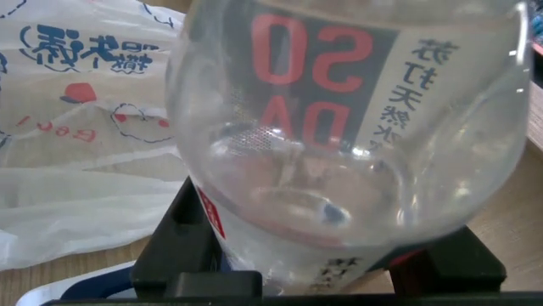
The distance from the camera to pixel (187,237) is 0.075 meters.
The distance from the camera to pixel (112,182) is 0.238 meters.
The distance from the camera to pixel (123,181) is 0.244 meters.
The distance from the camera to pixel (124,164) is 0.262 meters.
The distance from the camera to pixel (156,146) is 0.300 meters.
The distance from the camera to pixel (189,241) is 0.074 meters.
